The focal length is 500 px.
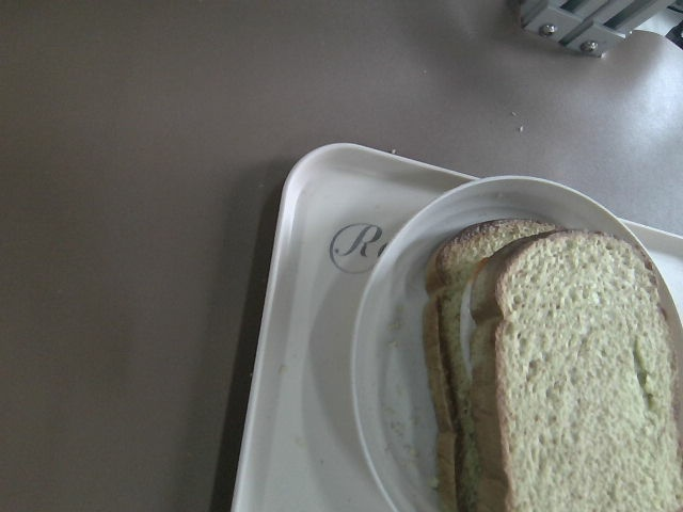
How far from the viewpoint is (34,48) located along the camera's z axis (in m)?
0.216

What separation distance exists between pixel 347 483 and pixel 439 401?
57mm

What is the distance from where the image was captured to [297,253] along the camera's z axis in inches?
9.40

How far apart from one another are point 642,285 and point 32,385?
10.92 inches

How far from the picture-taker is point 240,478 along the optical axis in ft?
0.683

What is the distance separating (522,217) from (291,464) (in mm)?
180

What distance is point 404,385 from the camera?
24.3 centimetres

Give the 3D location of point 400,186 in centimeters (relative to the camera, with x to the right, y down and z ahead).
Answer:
(3.1, -3.9, 26.3)

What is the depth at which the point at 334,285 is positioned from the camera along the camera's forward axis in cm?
24.2

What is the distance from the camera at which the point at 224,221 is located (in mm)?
231

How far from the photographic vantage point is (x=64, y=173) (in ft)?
0.697

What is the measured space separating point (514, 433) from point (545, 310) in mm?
54

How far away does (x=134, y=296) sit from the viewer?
213mm

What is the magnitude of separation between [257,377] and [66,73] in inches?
6.25

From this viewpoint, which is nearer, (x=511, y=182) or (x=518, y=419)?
(x=518, y=419)

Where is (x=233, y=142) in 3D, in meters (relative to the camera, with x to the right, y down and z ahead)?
(-0.052, -0.056, 0.239)

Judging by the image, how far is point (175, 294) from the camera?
0.219m

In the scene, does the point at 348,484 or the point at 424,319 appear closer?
the point at 348,484

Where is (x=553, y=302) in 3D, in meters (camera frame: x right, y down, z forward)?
(0.094, 0.019, 0.221)

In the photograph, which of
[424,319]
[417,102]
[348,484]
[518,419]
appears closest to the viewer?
[518,419]

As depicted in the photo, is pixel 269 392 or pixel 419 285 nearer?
pixel 269 392

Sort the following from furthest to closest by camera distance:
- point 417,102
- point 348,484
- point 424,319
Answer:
point 417,102 → point 424,319 → point 348,484

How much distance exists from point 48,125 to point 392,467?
0.708 feet
